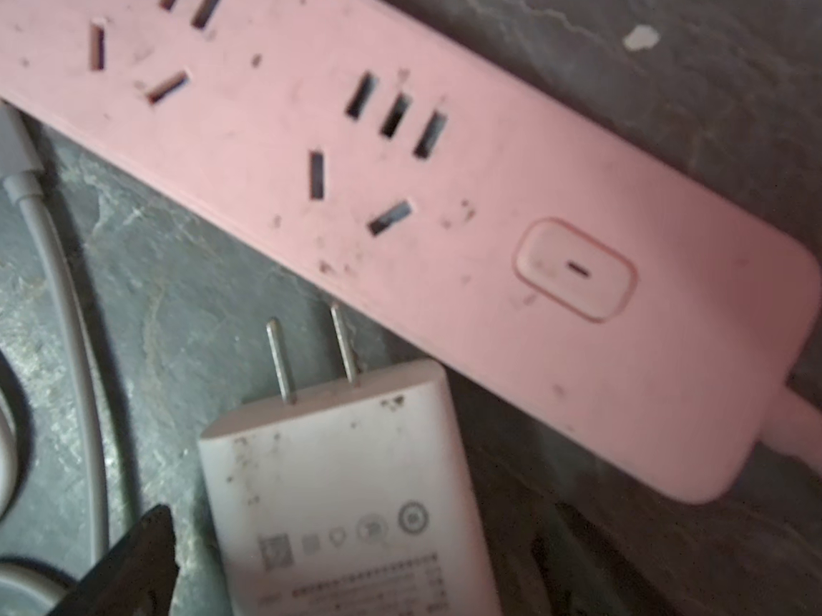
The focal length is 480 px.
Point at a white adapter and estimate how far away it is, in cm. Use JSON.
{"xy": [368, 613], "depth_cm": 8.1}
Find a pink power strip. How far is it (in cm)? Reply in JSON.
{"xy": [544, 256], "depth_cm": 7.9}
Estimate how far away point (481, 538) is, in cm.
8.4
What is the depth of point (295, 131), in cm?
8.0
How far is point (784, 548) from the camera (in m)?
0.102
